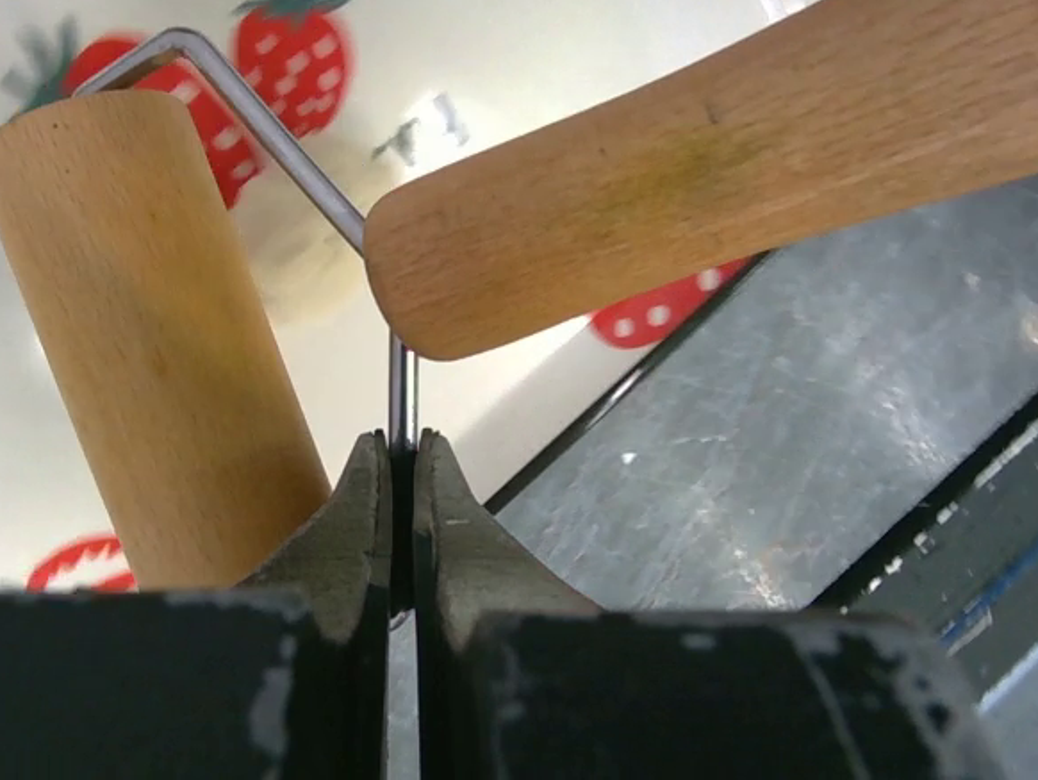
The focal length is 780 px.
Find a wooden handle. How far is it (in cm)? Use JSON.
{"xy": [969, 70], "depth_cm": 7.9}
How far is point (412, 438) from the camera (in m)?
0.14
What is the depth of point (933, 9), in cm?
8.0
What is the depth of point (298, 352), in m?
0.23
